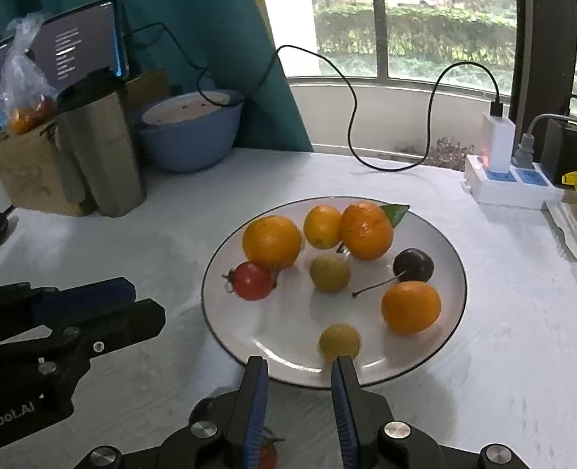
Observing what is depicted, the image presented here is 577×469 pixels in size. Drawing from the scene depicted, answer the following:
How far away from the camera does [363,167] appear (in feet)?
1.300

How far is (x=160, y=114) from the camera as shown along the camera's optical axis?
43.9 cm

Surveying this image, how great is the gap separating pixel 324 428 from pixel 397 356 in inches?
2.36

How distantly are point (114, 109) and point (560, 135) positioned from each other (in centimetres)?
46.4

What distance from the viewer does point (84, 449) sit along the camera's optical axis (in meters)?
0.155

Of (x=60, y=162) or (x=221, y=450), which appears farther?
(x=60, y=162)

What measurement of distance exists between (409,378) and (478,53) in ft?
6.236

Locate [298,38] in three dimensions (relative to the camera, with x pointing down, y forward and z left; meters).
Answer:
(-1.175, 1.759, -0.047)

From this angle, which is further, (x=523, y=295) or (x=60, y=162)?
(x=60, y=162)

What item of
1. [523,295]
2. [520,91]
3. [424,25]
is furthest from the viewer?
[424,25]

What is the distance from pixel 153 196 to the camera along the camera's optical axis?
1.309 ft

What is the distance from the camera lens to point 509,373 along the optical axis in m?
0.163

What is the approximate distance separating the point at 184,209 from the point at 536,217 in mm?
379

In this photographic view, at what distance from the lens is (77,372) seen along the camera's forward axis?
0.324ft

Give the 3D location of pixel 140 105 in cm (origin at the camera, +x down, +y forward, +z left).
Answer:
(-19.6, 43.9, 21.6)

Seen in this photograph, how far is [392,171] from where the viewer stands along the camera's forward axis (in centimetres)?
38.1

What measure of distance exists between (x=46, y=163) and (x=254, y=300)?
1.092ft

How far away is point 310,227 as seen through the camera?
26.5 cm

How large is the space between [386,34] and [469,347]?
182.8 cm

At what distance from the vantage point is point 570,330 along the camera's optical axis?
174 millimetres

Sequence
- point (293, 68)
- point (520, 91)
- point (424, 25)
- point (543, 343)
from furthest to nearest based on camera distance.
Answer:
point (293, 68)
point (424, 25)
point (520, 91)
point (543, 343)

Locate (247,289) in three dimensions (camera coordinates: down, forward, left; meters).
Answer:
(0.037, 0.226, 0.028)

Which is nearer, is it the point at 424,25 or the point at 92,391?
the point at 92,391
